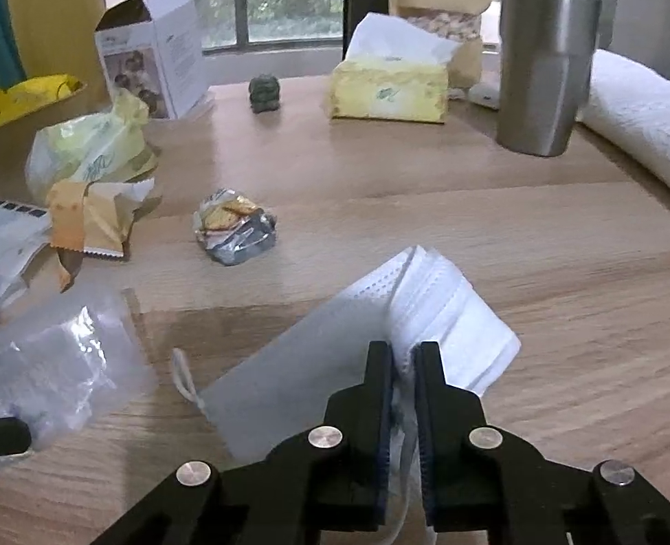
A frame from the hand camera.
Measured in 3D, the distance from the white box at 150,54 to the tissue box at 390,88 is 26.0 cm.
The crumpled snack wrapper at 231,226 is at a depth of 22.5 cm.
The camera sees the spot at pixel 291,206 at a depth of 29.0 cm.
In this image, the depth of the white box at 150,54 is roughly 37.7 cm.
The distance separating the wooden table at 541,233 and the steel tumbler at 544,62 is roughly 15.0 cm.
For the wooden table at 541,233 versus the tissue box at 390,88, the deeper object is the tissue box.
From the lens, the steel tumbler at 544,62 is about 27.7 cm away.
